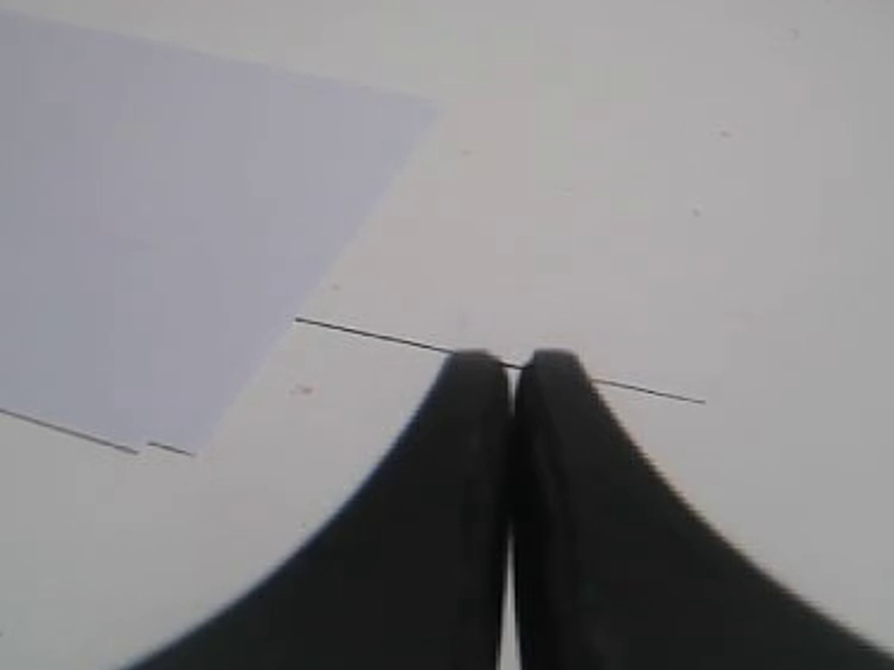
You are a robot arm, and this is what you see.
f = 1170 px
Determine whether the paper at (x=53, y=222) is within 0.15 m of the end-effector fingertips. nope
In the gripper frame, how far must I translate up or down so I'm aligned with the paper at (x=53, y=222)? down by 0.094 m
